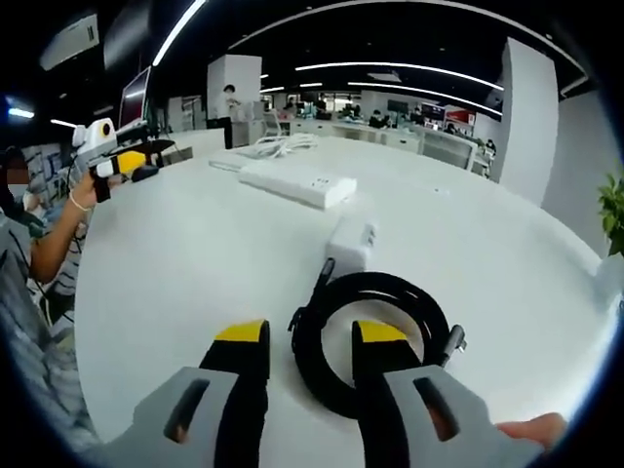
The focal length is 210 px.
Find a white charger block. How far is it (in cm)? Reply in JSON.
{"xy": [349, 248], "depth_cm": 15.9}
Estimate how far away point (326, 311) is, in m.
0.118
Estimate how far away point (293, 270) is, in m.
0.189
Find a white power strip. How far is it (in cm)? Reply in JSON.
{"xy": [299, 182], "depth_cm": 31.1}
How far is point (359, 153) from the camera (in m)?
0.678
